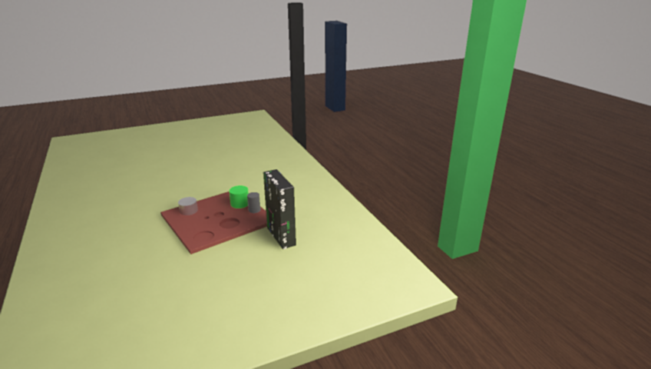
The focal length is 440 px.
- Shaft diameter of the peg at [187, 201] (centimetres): 3.7
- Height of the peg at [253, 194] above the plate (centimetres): 3.7
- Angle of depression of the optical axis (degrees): 27
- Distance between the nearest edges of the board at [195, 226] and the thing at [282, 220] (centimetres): 0.5
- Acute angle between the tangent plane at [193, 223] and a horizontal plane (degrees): 0
